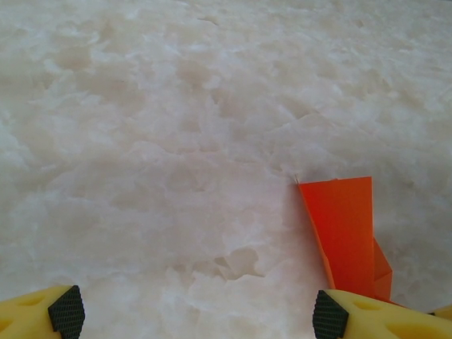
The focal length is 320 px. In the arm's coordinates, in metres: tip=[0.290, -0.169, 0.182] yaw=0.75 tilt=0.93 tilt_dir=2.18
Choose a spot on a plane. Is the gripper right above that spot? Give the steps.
Plane: at (342, 230)
Where the gripper would land: (156, 328)
Gap right in the image ≈ 0.153 m
Gap up in the image ≈ 0.079 m
Image right, in the arm's axes = (cos(yaw), sin(yaw)) = (cos(0.75), sin(0.75)) = (0.732, 0.682)
Image up, in the arm's axes = (-sin(yaw), cos(yaw)) = (-0.682, 0.732)
Move = gap right · image right + gap up · image up = 0.153 · (0.732, 0.682) + 0.079 · (-0.682, 0.732) = (0.058, 0.162) m
Goal = tip + move = (0.290, -0.169) + (0.058, 0.162) = (0.348, -0.007) m
Length of the move = √(0.058² + 0.162²) = 0.172 m
Lined up (within 0.02 m)? 0.172 ≥ 0.02, so no
